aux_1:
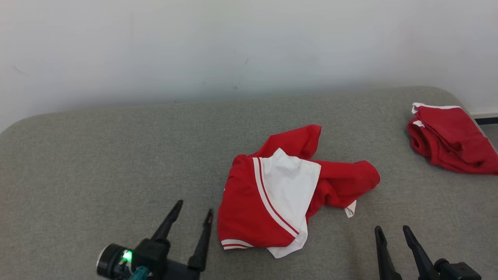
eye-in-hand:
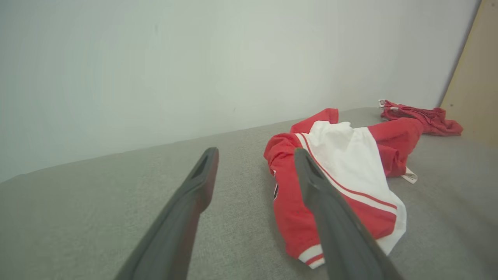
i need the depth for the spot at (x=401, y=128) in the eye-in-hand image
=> 28.9 centimetres
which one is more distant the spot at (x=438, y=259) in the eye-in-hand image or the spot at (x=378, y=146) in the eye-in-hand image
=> The spot at (x=378, y=146) in the eye-in-hand image
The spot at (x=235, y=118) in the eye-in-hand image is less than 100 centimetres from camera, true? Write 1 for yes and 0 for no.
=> 1
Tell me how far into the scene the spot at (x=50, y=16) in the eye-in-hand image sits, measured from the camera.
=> 39.3 centimetres
